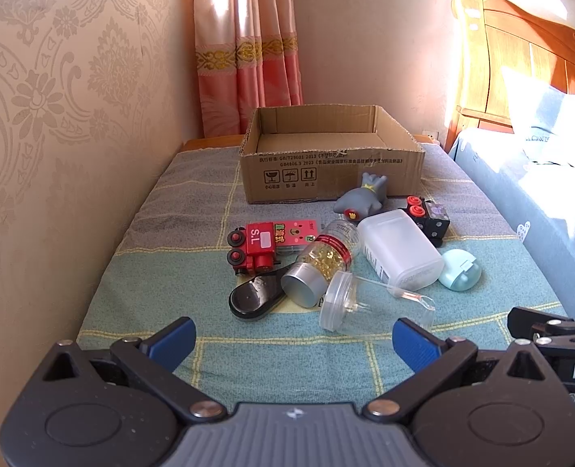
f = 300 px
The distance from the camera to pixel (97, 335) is 25.7 centimetres.
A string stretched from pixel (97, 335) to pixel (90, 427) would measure 27.3 centimetres.
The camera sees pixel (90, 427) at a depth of 4.3 centimetres.
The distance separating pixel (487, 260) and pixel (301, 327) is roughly 25.1 centimetres.
